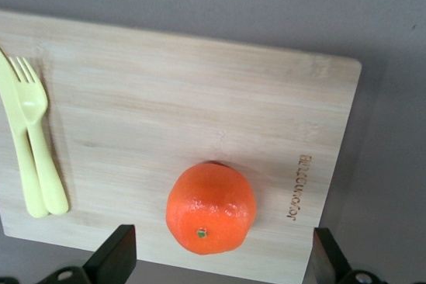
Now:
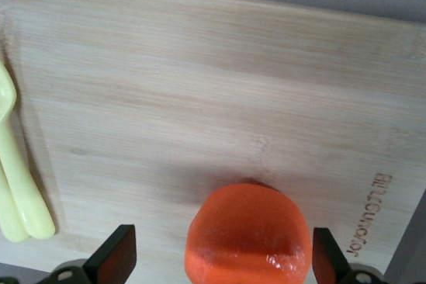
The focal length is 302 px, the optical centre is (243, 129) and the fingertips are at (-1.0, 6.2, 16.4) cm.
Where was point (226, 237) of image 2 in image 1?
[193, 195]
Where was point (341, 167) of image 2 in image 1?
[276, 151]
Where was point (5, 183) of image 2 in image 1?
[34, 170]
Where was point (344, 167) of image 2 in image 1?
[278, 151]
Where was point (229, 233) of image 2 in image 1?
[195, 193]
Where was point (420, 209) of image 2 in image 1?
[334, 181]
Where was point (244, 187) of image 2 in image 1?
[208, 165]
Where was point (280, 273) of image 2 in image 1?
[230, 219]
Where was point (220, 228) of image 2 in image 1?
[190, 190]
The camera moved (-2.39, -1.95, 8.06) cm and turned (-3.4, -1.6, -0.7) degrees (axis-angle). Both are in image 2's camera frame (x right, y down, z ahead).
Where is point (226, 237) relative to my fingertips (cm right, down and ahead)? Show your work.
Match in image 1: (193, 195)
Lens distortion: small
With the camera's turn undone = (193, 195) rotated by (3.4, 1.6, 0.7) degrees = (201, 176)
Parallax in y = 176 − 237 = -61 px
Pixels from centre = 176 − 129 = 47 px
Depth = (focal length × move down − pixels from centre × move ahead) ÷ parallax = (302 × (-1.95) − 47 × 8.06) ÷ (-61) = (-588.9 − 378.82) ÷ (-61) = -967.72 ÷ (-61) = 15.9 cm
Right of the camera = (x − centre x) × depth ÷ focal length = (226 − 243) × 15.9 ÷ 302 = -0.9 cm
Down from the camera = (y − centre y) × depth ÷ focal length = (237 − 129) × 15.9 ÷ 302 = 5.7 cm
From the fingertips = (right, down, depth) − fingertips = (-0.9, 5.7, 15.9) − (-1.0, 6.2, 16.4) = (0.1, -0.5, -0.5) cm
Would the fingertips close on that exact spot? yes
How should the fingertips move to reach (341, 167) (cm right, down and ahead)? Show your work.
Match in image 1: (276, 151)
Lens distortion: small
With the camera's turn undone = (276, 151) rotated by (3.4, 1.6, 0.7) degrees = (284, 134)
Parallax in x = 284 − 341 = -57 px
Pixels from centre = 284 − 243 = 41 px
Depth = (focal length × move right − pixels from centre × move ahead) ÷ parallax = (302 × (-2.39) − 41 × 8.06) ÷ (-57) = (-721.78 − 330.46) ÷ (-57) = -1052.24 ÷ (-57) = 18.5 cm
Right of the camera = (x − centre x) × depth ÷ focal length = (341 − 243) × 18.5 ÷ 302 = 6.0 cm
Down from the camera = (y − centre y) × depth ÷ focal length = (167 − 129) × 18.5 ÷ 302 = 2.3 cm
From the fingertips = (right, down, depth) − fingertips = (6.0, 2.3, 18.5) − (-1.0, 6.2, 16.4) = (7.0, -3.9, 2.1) cm
Would the fingertips close on that exact spot? no
